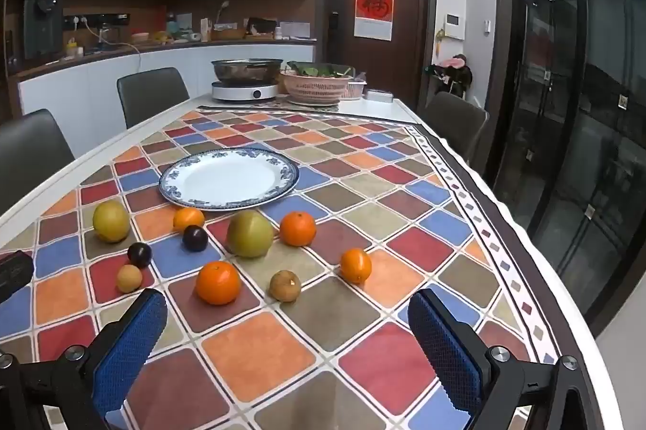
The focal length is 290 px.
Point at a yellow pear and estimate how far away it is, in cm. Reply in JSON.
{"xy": [110, 221], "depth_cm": 29.6}
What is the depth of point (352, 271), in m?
0.269
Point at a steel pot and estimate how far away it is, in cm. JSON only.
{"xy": [245, 80], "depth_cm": 94.8}
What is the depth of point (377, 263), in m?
0.306
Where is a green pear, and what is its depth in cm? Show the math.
Pixel: (249, 233)
Edge pixels: (226, 234), (274, 234)
Size in pixels = 274 - 226 = 48 px
Physical size ≈ 4.8 cm
Distance = focal length * physical size / size in pixels = 290 * 4.8 / 48 = 29.0 cm
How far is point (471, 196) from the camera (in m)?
0.448
